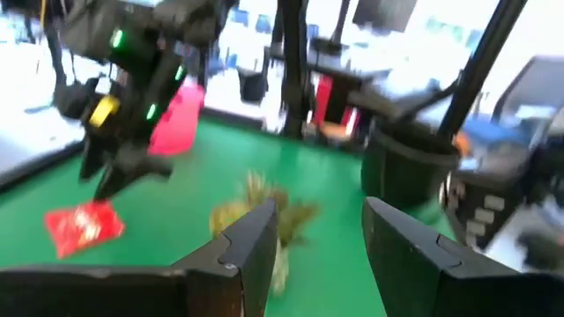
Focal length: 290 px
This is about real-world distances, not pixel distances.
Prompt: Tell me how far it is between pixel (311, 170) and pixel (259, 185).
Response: Around 26.9 cm.

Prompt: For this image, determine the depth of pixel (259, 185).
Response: Estimated at 39.1 cm.

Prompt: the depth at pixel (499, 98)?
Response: Close to 249.0 cm.

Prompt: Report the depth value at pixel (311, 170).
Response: It's 64.2 cm away.

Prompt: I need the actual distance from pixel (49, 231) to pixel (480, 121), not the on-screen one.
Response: They're about 301.6 cm apart.

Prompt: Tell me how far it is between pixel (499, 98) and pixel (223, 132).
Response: My estimate is 274.5 cm.

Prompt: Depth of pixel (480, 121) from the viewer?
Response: The camera is 252.6 cm from pixel (480, 121).

